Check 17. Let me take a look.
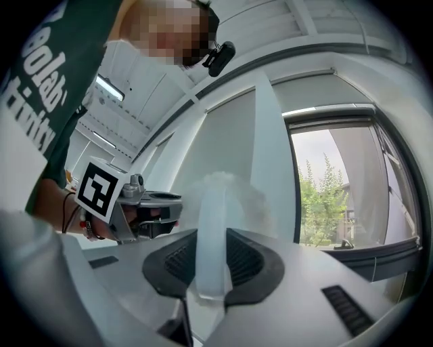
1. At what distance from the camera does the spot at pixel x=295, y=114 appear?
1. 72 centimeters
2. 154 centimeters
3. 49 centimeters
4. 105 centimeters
3
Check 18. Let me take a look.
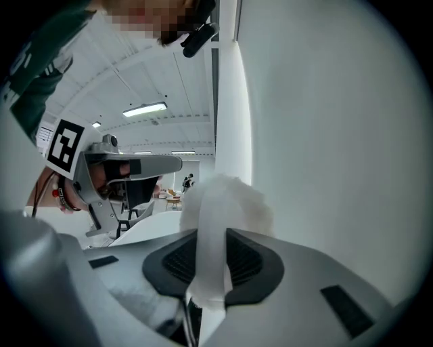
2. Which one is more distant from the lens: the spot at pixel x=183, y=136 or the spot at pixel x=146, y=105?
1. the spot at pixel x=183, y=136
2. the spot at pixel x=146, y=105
1
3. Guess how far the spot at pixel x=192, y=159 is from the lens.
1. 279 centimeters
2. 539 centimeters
2
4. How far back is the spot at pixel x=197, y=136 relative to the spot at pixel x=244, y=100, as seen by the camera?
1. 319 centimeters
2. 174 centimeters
1
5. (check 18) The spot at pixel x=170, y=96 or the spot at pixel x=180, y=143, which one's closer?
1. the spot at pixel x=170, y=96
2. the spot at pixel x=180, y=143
1
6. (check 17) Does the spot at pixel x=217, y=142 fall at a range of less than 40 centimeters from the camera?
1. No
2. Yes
1
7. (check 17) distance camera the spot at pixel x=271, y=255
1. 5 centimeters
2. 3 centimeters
1
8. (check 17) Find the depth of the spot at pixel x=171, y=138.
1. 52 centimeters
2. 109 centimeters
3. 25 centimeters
2
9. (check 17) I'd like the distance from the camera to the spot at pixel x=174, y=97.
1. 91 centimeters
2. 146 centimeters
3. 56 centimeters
2
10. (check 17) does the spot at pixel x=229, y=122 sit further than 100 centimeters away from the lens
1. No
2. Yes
1
